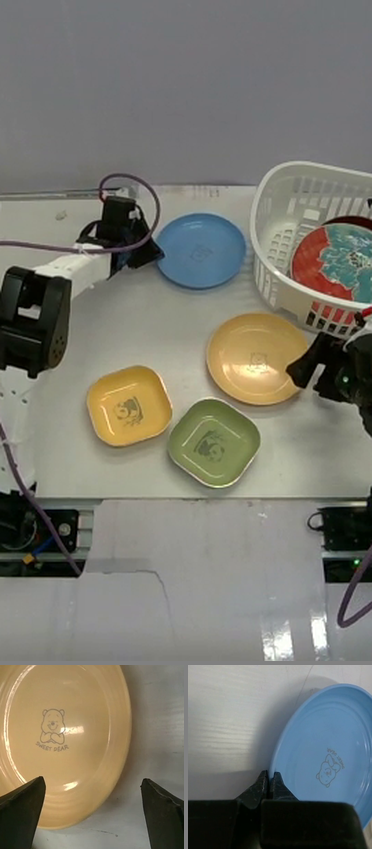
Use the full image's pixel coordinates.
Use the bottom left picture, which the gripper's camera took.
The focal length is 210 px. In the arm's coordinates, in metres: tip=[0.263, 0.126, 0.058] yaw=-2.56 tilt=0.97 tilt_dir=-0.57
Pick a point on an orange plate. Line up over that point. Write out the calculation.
Orange plate: pixel (51, 720)
Where the gripper would land: (110, 779)
Error right in the image ≈ -0.076 m
Error up in the image ≈ 0.056 m
Image right, in the arm's axes = (cos(yaw), sin(yaw)) = (cos(-2.56), sin(-2.56)) = (-0.836, -0.549)
Image up, in the arm's axes = (-sin(yaw), cos(yaw)) = (0.549, -0.836)
Move = error right × image right + error up × image up = -0.076 × (-0.836, -0.549) + 0.056 × (0.549, -0.836) = (0.094, -0.005) m
Goal = tip + move = (0.263, 0.126) + (0.094, -0.005) = (0.357, 0.121) m
Length of the move = √(0.094² + (-0.005)²) = 0.094 m
Lined up to begin with (within 0.02 m)? 0.094 ≥ 0.02, so no
